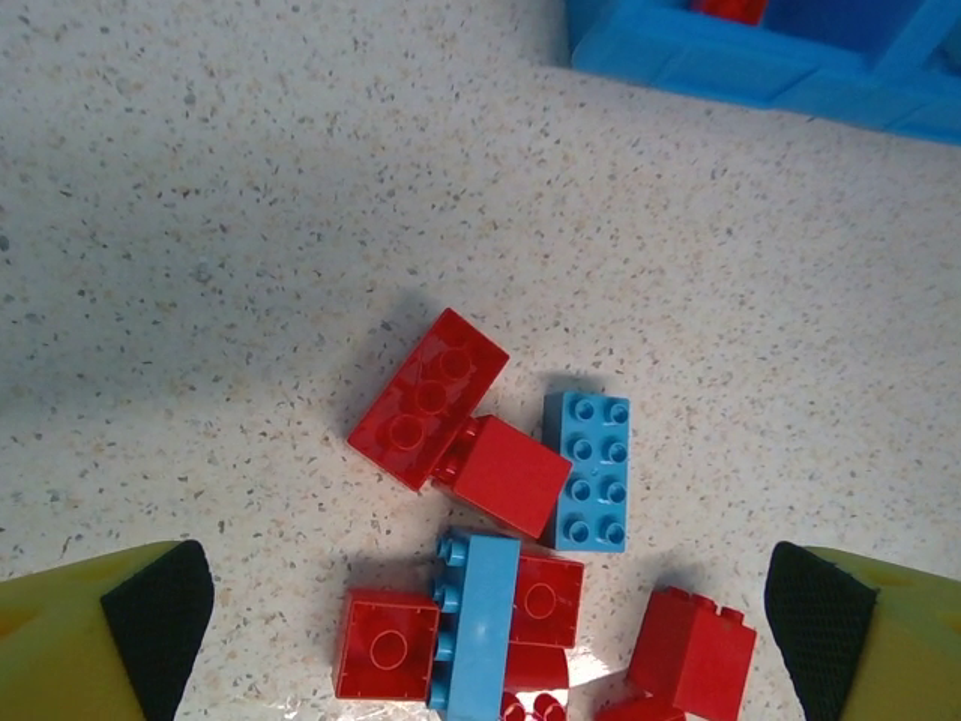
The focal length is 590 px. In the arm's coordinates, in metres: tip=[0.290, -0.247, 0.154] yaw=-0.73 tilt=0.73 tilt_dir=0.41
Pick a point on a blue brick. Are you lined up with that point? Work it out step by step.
Blue brick: pixel (586, 427)
Going straight down, the gripper lands at: (359, 511)
Offset right in the picture: about 0.088 m
Offset up in the picture: about 0.034 m
Picture right, in the arm's axes = (cos(yaw), sin(yaw)) = (cos(-0.73), sin(-0.73)) = (0.745, -0.667)
Picture up, in the arm's axes = (-sin(yaw), cos(yaw)) = (0.667, 0.745)
Move = offset right * picture right + offset up * picture up = 0.088 * (0.745, -0.667) + 0.034 * (0.667, 0.745) = (0.088, -0.033) m
Target = tip + move = (0.290, -0.247) + (0.088, -0.033) = (0.378, -0.280) m
Length of the move = sqrt(0.088^2 + (-0.033)^2) = 0.094 m
Lined up (within 0.02 m)? 0.094 >= 0.02, so no
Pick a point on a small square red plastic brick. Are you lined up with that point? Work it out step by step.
Small square red plastic brick: pixel (548, 582)
Going straight down, the gripper lands at: (359, 511)
Offset right in the picture: about 0.069 m
Offset up in the picture: about -0.026 m
Picture right, in the arm's axes = (cos(yaw), sin(yaw)) = (cos(-0.73), sin(-0.73)) = (0.745, -0.667)
Picture up, in the arm's axes = (-sin(yaw), cos(yaw)) = (0.667, 0.745)
Move = offset right * picture right + offset up * picture up = 0.069 * (0.745, -0.667) + (-0.026) * (0.667, 0.745) = (0.034, -0.065) m
Target = tip + move = (0.290, -0.247) + (0.034, -0.065) = (0.324, -0.312) m
Length of the move = sqrt(0.034^2 + (-0.065)^2) = 0.073 m
Lined up (within 0.02 m)? 0.073 >= 0.02, so no
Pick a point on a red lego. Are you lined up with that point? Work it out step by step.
Red lego: pixel (692, 652)
Going straight down, the gripper lands at: (359, 511)
Offset right in the picture: about 0.127 m
Offset up in the picture: about -0.054 m
Picture right, in the arm's axes = (cos(yaw), sin(yaw)) = (cos(-0.73), sin(-0.73)) = (0.745, -0.667)
Picture up, in the arm's axes = (-sin(yaw), cos(yaw)) = (0.667, 0.745)
Move = offset right * picture right + offset up * picture up = 0.127 * (0.745, -0.667) + (-0.054) * (0.667, 0.745) = (0.059, -0.125) m
Target = tip + move = (0.290, -0.247) + (0.059, -0.125) = (0.349, -0.372) m
Length of the move = sqrt(0.059^2 + (-0.125)^2) = 0.138 m
Lined up (within 0.02 m)? 0.138 >= 0.02, so no
